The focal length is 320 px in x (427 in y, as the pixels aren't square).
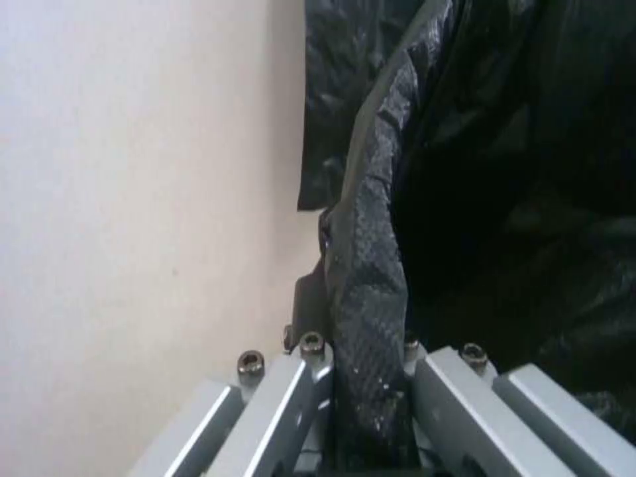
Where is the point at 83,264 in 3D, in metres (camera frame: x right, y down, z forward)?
(-0.254, 0.016, 0.345)

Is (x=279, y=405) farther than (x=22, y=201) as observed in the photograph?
No

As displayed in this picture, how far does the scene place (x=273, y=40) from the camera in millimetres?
335

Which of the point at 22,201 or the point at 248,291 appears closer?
the point at 22,201

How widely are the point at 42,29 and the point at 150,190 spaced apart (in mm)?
132

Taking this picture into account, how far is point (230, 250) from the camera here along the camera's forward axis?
39.7 centimetres

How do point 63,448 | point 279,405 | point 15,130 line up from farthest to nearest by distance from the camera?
point 63,448
point 15,130
point 279,405

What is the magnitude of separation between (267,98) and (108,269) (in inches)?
8.94

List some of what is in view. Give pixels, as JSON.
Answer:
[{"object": "film", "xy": [371, 311]}]

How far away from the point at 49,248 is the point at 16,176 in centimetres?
5.9

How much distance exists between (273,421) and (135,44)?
12.58 inches

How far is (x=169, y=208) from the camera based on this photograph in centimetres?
35.8

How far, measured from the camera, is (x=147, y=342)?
0.40 meters

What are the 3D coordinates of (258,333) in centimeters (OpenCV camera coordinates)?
(-8.1, 9.3, 44.5)

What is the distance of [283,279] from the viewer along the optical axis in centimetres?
43.3

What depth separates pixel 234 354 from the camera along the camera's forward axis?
444mm

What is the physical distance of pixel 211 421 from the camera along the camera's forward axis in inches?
3.18

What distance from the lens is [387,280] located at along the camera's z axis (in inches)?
4.05
